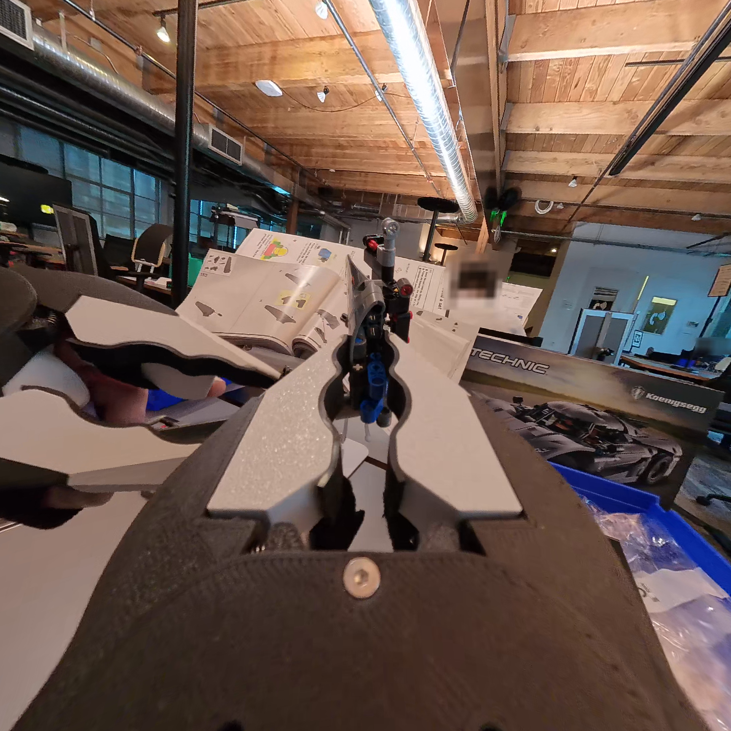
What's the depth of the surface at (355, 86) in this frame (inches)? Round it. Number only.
156
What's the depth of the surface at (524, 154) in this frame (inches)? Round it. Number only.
187
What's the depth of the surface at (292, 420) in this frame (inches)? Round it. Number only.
3
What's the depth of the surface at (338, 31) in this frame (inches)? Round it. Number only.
124
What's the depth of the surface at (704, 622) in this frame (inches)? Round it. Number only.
12
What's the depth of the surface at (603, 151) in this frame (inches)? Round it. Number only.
170
